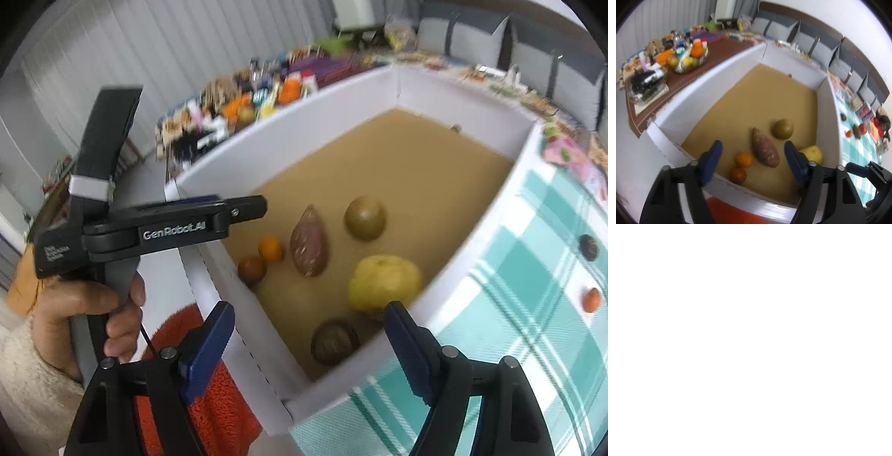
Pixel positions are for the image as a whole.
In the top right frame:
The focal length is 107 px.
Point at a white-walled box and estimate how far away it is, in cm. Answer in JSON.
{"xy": [712, 96], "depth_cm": 23.3}
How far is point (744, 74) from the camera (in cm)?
35.4
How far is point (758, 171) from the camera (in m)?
0.193
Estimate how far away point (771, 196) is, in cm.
16.4
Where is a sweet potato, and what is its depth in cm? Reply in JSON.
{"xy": [765, 148], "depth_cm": 18.8}
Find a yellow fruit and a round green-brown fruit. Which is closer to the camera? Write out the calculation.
Yellow fruit: at (814, 152), depth ≈ 17.4 cm
Round green-brown fruit: at (783, 129), depth ≈ 22.1 cm
Comparison: 17.4 < 22.1
Closer: yellow fruit
